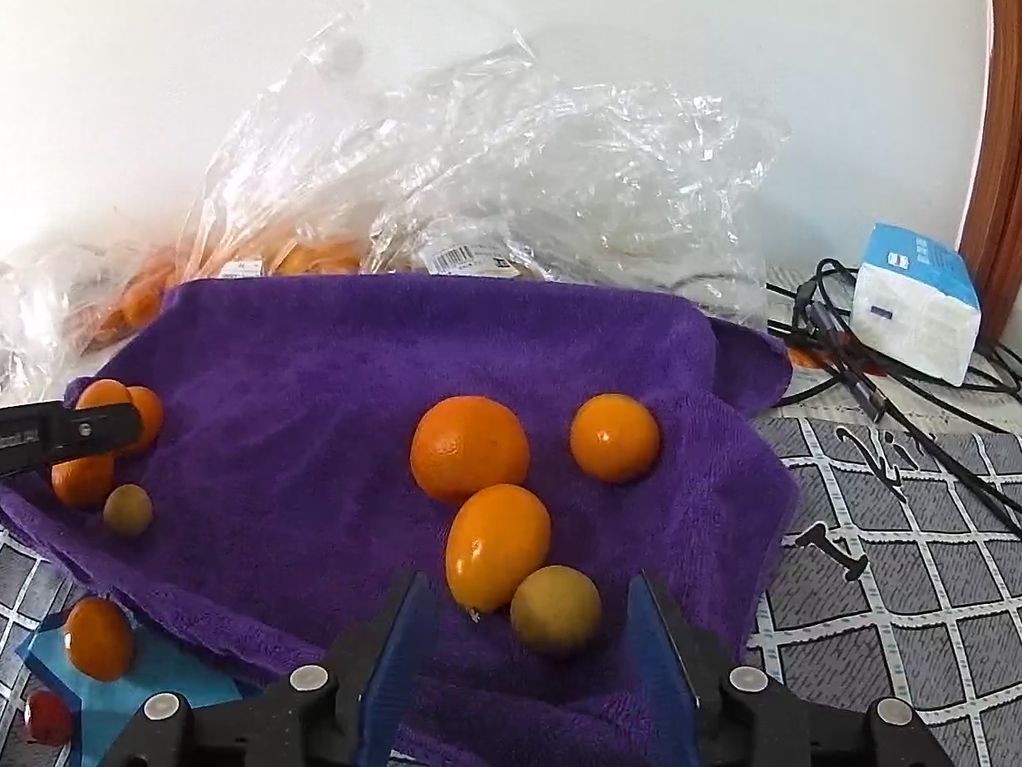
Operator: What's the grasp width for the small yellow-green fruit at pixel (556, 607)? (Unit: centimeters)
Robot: About 2.7 cm, judging by the image.
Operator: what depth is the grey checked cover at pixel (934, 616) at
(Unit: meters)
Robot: Estimated at 0.141 m.
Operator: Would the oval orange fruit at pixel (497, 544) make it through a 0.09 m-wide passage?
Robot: yes
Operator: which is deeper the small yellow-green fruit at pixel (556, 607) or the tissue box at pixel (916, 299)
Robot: The tissue box is deeper.
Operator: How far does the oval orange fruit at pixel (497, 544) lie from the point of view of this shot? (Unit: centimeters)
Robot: Looks like 15.1 cm.
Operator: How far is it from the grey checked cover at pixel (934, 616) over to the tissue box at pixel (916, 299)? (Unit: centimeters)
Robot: I'd say 19.8 cm.
